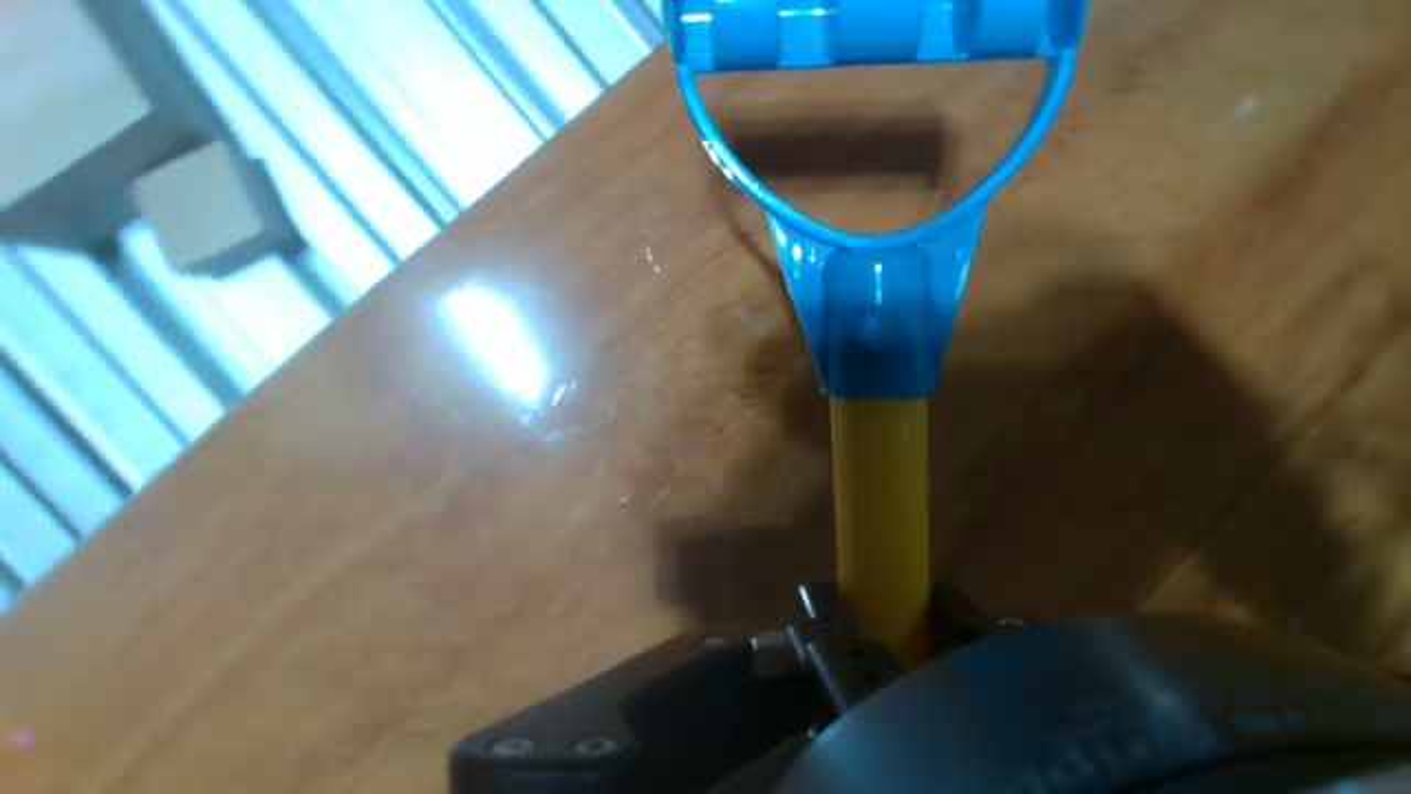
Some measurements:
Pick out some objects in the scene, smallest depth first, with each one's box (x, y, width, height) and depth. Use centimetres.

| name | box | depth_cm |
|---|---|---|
| white box | [0, 0, 223, 249] | 26.4 |
| white box | [130, 141, 172, 135] | 29.3 |

